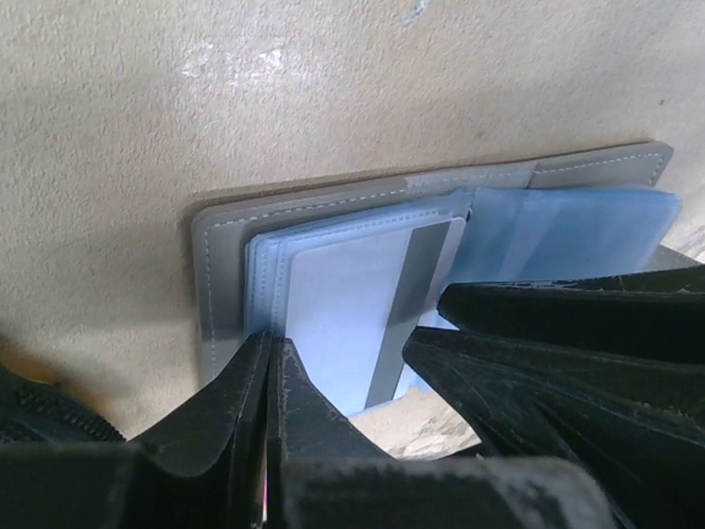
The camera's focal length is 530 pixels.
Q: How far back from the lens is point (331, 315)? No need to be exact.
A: ~16 centimetres.
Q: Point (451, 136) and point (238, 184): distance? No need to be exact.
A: ~6 centimetres.
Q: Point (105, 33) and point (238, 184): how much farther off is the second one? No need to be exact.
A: ~3 centimetres.
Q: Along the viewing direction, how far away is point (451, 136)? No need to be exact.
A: ~14 centimetres.
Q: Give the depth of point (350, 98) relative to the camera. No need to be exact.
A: ~12 centimetres.
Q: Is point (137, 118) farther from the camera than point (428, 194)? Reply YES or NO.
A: NO.
